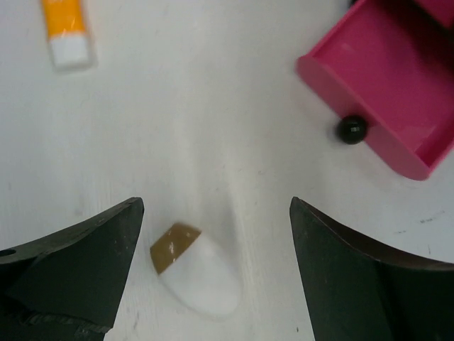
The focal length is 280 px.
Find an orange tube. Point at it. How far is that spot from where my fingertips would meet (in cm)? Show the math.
Where the fingertips would meet: at (215, 205), depth: about 14.9 cm
Orange tube: at (67, 25), depth: about 25.5 cm
Ahead = object depth - fingertip depth = 25.5 - 14.9 = 10.6 cm
Right of the fingertips: about -14.2 cm
Down from the fingertips: about -15.5 cm
Distance = sqrt(ahead^2 + right^2 + down^2) = sqrt(10.6^2 + (-14.2)^2 + (-15.5)^2) = 23.5 cm
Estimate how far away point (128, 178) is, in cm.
27.1
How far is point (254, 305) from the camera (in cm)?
27.9
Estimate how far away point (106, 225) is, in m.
0.107
